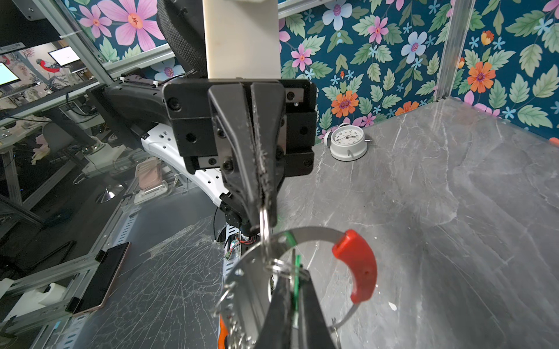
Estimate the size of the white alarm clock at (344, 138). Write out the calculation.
Actual size ≈ 12.2 cm
Endpoints: (338, 127), (356, 159)
Size in the image = √((356 - 338)² + (159 - 127)²) = 37 px
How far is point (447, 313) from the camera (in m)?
0.31
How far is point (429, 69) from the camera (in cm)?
71.2
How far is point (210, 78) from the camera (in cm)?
13.2
